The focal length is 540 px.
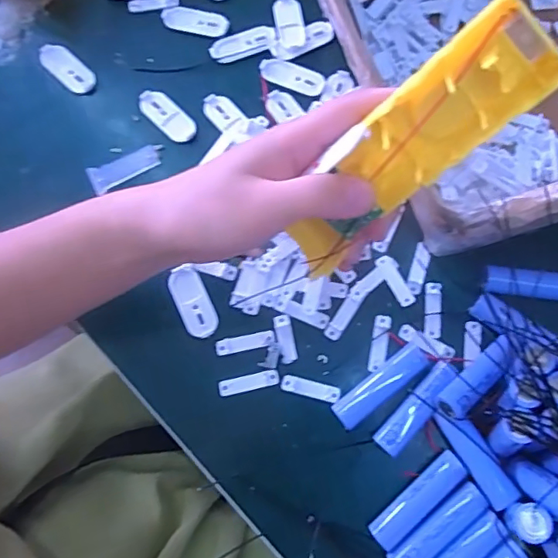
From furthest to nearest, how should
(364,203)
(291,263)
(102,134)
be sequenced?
(102,134)
(291,263)
(364,203)

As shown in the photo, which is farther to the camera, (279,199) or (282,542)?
(282,542)

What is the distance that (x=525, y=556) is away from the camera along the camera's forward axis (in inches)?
11.73

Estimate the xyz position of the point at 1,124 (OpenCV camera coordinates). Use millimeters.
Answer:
(-199, -114, 423)

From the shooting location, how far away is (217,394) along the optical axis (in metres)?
0.356

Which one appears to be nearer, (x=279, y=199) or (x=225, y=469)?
(x=279, y=199)

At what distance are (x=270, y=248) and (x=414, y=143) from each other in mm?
155

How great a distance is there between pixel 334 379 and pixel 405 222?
0.385 feet

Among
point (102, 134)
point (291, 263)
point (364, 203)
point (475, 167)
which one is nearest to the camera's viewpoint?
point (364, 203)

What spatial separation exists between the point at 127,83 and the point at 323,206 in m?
0.257

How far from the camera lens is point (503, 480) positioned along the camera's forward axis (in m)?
0.306

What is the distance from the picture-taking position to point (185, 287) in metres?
0.374

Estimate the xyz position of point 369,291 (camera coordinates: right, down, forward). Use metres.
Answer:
(0.061, 0.008, 0.356)

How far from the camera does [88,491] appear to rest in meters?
0.424

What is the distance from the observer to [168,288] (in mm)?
376

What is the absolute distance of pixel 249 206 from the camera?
240 mm

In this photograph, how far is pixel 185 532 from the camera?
43.2 cm

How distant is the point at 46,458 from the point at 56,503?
32mm

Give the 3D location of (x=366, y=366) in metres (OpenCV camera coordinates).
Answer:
(0.058, 0.056, 0.346)

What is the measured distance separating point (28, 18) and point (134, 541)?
1.319ft

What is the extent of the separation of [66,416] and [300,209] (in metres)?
0.293

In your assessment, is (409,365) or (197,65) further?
(197,65)

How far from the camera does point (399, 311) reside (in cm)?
35.1
